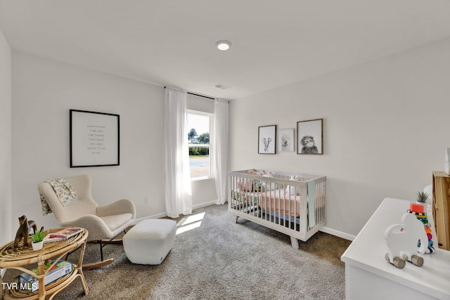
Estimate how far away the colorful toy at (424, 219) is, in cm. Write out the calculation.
Opposite edges: (415, 203), (429, 253)
Actual size ≈ 28.3 cm
Size in the image = √((429 − 415)² + (253 − 203)²) = 52 px
Focal length ≈ 190 px
Depth = focal length × actual size ÷ size in the image = 190 × 28.3 ÷ 52 = 103.4 cm
